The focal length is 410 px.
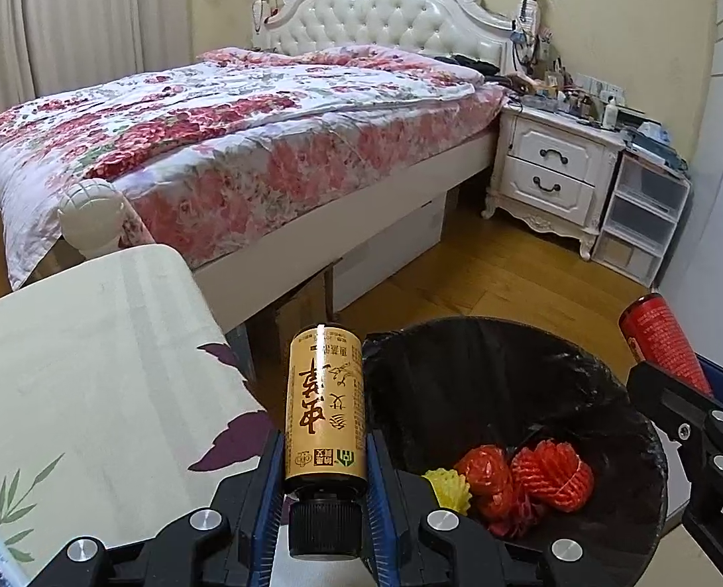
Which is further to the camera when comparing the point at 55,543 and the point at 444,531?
the point at 55,543

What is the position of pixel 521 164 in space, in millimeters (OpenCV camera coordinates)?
(693, -570, 1625)

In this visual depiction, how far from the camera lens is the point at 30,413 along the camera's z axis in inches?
6.55

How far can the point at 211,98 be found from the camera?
34.06 inches

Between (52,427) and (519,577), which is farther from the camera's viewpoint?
(52,427)

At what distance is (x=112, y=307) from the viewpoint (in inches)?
9.69

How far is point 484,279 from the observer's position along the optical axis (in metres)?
1.453

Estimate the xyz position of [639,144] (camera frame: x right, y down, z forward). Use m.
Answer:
(1.140, -0.644, 1.310)

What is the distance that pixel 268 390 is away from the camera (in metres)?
1.009

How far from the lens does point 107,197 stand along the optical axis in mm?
438

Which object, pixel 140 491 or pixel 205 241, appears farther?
pixel 205 241

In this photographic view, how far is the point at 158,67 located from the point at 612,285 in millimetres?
3212

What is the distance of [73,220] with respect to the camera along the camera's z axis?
0.416 m

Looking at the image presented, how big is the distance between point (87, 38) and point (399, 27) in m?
2.031

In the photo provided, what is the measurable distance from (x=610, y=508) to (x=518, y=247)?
5.009ft

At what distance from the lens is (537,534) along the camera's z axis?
28.0 cm

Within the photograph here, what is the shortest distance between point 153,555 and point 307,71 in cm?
168.7
